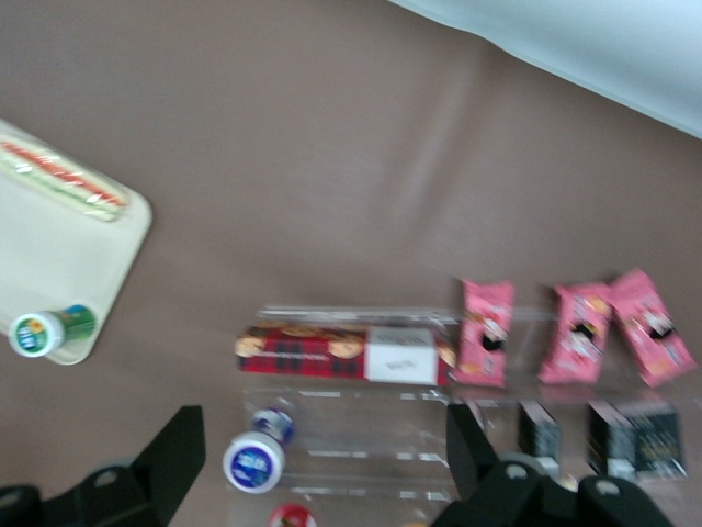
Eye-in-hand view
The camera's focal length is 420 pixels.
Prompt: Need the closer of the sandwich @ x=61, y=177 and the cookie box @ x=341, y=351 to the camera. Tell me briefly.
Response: The cookie box.

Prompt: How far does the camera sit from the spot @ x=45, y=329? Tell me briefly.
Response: About 20.0 inches.

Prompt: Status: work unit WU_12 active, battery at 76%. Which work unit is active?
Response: The active work unit is WU_12.

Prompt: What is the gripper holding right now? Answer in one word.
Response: Nothing

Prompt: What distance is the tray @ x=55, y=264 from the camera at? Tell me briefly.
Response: Close to 23.3 inches.

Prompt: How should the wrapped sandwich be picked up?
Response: Grip it gently by the sides so the soft filling isn't squashed.

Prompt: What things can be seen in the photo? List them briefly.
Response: Sandwich, pale tray, small bottles, red plaid box, pink packets, dark boxes, clear organizer

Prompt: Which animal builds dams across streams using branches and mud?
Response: Beavers build dams across streams using branches and mud.

